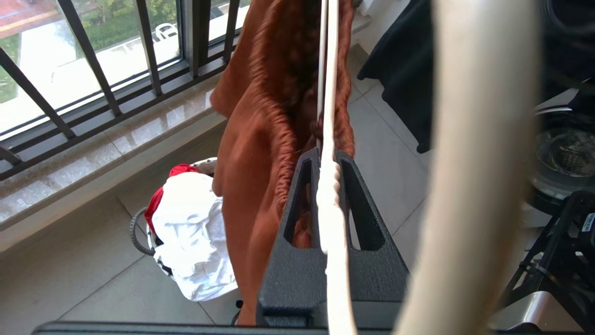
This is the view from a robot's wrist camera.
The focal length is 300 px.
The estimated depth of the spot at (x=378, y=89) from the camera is 1.664 m.
